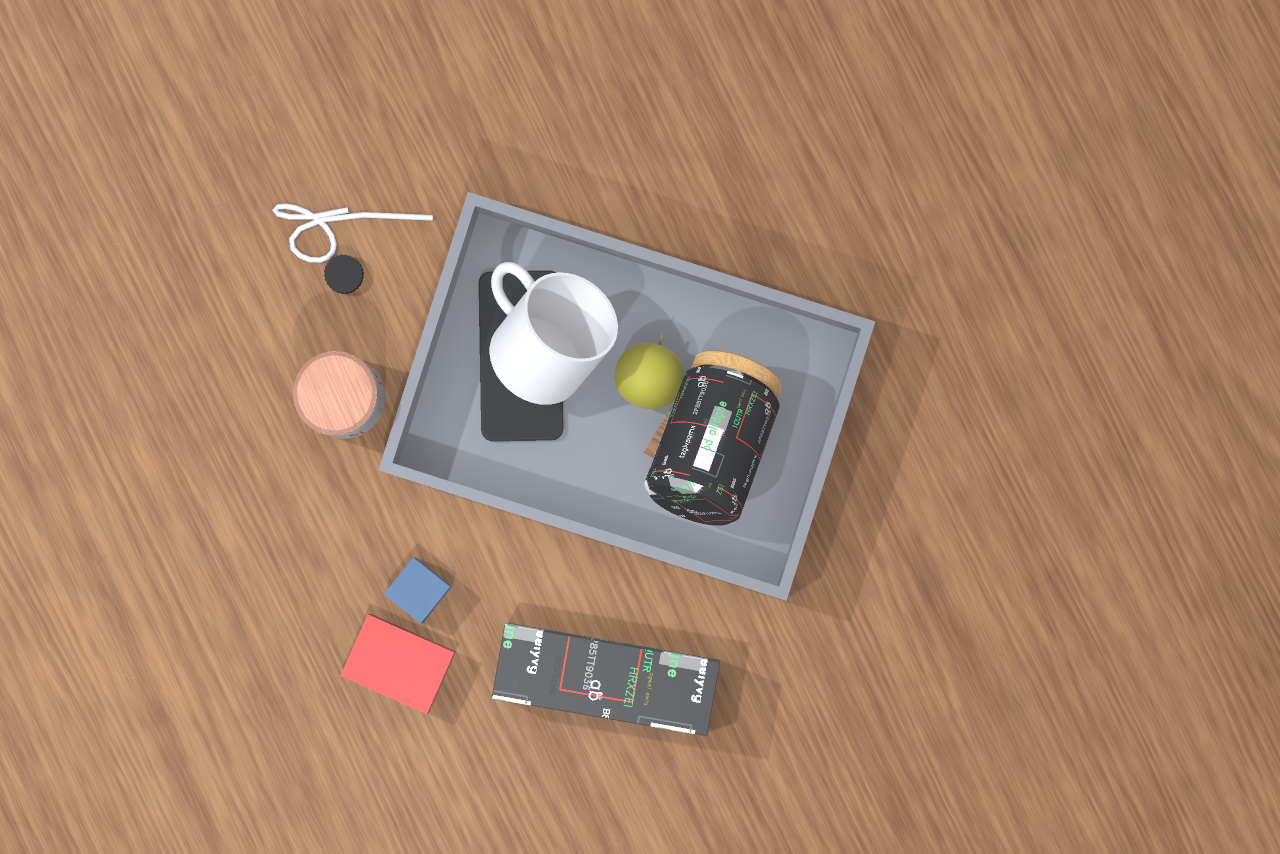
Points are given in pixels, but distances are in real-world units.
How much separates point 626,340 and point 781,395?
0.15 meters

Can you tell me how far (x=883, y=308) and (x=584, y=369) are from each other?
0.29m

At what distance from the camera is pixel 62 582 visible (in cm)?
359.1

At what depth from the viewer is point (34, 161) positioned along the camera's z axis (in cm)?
360.3

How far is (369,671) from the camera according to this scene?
3.55 metres

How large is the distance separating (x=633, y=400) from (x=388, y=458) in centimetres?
22.5

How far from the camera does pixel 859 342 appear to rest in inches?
138.45

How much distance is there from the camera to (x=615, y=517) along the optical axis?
141.16 inches

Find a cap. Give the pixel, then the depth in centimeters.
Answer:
(343, 274), 358.2 centimeters

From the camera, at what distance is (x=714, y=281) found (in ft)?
11.55

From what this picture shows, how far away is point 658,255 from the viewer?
11.550 feet

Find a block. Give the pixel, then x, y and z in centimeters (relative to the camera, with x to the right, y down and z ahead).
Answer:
(398, 663), at (-21.6, 21.2, 354.9)

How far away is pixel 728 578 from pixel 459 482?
26.7cm

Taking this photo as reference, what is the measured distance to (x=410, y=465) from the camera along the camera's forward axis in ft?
11.77

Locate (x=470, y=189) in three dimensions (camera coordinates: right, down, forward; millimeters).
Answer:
(-154, -216, 3599)

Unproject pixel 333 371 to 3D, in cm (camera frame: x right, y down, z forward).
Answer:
(-26.9, -4.9, 348.4)
